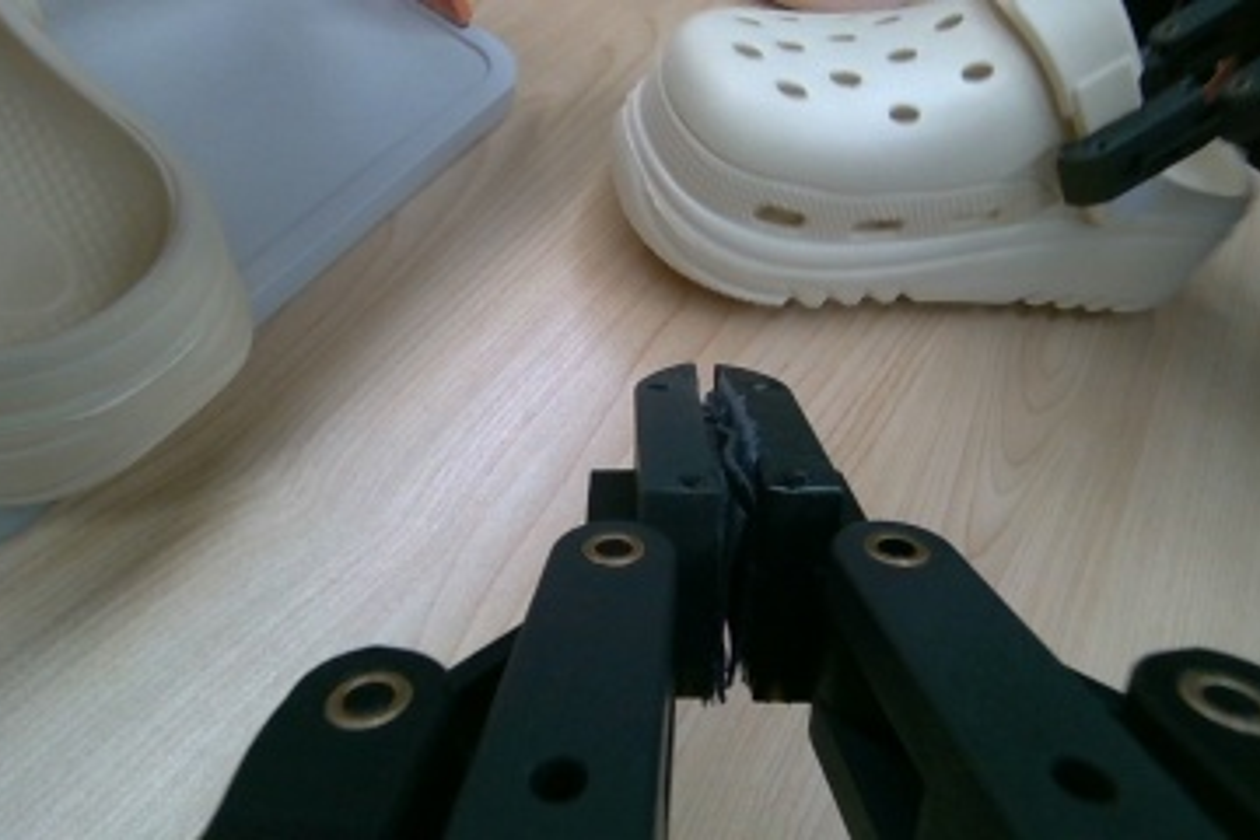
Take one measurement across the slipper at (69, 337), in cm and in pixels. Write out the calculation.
Physical size ≈ 9.1 cm
Endpoints: (69, 491), (70, 68)
Size in pixels = sqrt((70 - 69)^2 + (491 - 68)^2) = 423 px
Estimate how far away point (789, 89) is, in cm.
22.9
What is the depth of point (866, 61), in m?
0.239
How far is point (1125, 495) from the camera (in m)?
0.284
